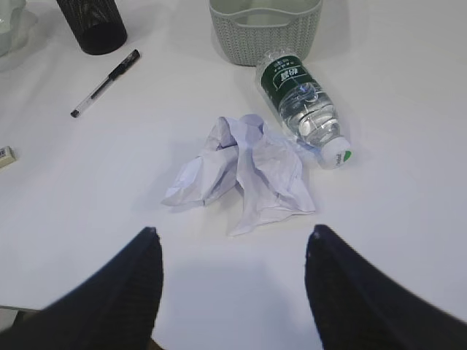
Q1. Would the gripper's fingertips pass the waste paper located at (244, 171) on a forward move of 14 cm? (yes/no)
A1. no

Q2. As the camera sees it, how much left or right, up or down, and forward or back does the waste paper located at (244, 171) need to travel to get to the basket located at (265, 22)? Report lengths in centimeters.
A2. 2.9 right, then 18.6 up, then 8.7 forward

